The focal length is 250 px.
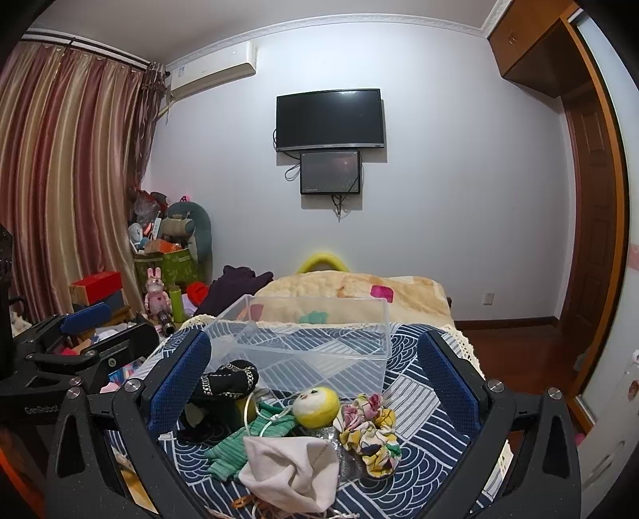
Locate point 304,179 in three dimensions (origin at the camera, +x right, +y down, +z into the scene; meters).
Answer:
(-0.057, -0.556, 1.539)

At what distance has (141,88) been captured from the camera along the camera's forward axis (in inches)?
53.60

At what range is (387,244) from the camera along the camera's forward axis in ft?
5.22

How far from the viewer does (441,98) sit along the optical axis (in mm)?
1258

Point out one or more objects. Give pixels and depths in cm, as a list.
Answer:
- floral scrunchie [369, 429]: 17.2 cm
- bin [303, 343]: 40.2 cm
- hat [229, 381]: 21.9 cm
- pouch [289, 470]: 12.3 cm

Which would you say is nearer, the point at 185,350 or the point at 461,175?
the point at 185,350

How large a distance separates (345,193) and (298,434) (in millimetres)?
1468

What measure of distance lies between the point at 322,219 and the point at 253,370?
146.2 cm

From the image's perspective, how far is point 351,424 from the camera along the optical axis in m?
0.17

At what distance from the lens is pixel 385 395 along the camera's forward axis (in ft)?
0.87

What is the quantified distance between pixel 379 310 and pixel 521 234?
1.75 meters

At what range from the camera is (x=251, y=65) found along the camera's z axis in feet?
4.52

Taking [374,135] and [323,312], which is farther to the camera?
[374,135]

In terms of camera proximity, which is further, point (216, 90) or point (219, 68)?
point (216, 90)

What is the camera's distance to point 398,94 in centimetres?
132.3

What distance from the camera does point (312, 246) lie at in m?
1.71

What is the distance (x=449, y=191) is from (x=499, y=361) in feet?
3.85

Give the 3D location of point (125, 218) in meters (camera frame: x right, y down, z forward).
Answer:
(-1.466, -0.370, 1.501)
